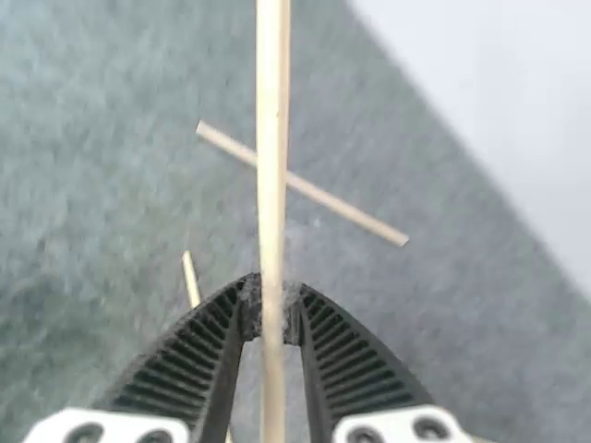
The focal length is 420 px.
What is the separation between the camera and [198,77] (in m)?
0.336

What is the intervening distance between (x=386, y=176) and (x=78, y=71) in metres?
0.256

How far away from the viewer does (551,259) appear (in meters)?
0.402

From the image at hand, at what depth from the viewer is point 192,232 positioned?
306 millimetres

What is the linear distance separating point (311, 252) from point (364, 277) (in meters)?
0.048

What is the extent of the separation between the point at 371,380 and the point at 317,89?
0.316m

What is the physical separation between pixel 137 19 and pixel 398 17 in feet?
0.740

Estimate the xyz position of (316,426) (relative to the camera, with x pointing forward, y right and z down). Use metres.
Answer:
(0.088, 0.002, 0.043)

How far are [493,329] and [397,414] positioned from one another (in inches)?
12.88

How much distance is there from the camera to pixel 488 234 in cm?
38.7

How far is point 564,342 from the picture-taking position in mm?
381

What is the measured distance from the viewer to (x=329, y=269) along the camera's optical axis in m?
0.330

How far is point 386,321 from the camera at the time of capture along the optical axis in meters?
0.334

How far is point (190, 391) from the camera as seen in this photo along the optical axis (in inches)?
3.34

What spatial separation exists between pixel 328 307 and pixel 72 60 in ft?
0.988

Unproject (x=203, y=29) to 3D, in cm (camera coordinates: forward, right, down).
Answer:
(34.8, -8.4, -16.0)

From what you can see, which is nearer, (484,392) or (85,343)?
(85,343)

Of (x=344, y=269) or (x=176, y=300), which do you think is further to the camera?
(x=344, y=269)

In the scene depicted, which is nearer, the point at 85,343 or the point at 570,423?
the point at 85,343

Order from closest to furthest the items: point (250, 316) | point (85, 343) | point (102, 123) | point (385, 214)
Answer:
point (250, 316), point (85, 343), point (102, 123), point (385, 214)

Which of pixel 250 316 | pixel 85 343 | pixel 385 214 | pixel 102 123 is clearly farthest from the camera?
pixel 385 214

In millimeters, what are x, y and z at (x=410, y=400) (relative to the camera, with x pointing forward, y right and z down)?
(84, 21, 36)

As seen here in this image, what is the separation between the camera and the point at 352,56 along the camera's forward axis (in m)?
0.388
